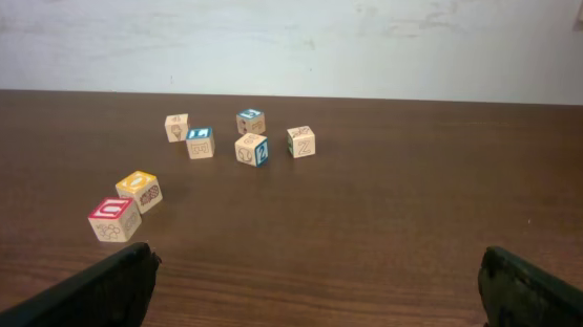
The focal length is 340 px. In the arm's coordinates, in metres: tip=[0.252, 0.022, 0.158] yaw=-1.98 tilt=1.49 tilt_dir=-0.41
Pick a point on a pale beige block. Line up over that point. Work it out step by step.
Pale beige block: at (300, 134)
Spot straight below the gripper: below the picture
Error right in the picture ~ -0.023 m
Error up in the picture ~ 0.327 m
Picture right, in the arm's axes = (cos(yaw), sin(yaw)) = (cos(-1.98), sin(-1.98)) = (-0.398, -0.917)
Picture up, in the arm's axes = (-sin(yaw), cos(yaw)) = (0.917, -0.398)
Move = error right * picture right + error up * picture up = -0.023 * (-0.398, -0.917) + 0.327 * (0.917, -0.398) = (0.309, -0.109) m
Target = tip + move = (0.252, 0.022) + (0.309, -0.109) = (0.561, -0.087) m
Length of the move = sqrt(0.309**2 + (-0.109)**2) = 0.328 m
Lined up already (within 0.02 m)? 0.328 >= 0.02, so no
